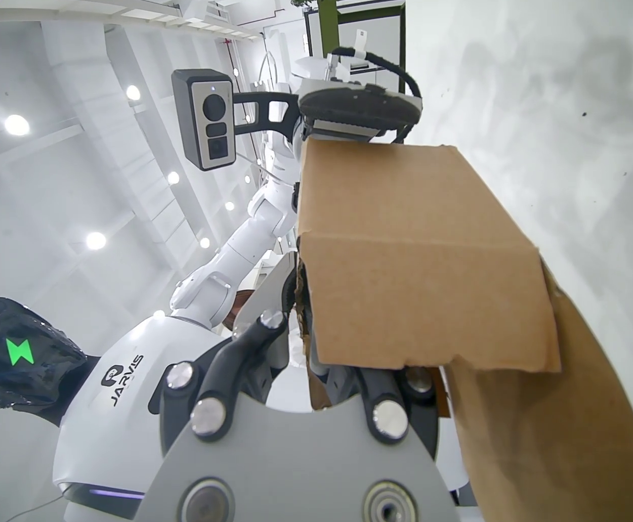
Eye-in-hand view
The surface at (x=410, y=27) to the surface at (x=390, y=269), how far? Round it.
I get 54 cm.

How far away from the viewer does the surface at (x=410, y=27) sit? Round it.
Approximately 38 cm.

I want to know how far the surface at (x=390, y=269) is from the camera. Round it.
Roughly 7 cm from the viewpoint.

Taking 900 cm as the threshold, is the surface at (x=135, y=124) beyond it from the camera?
No

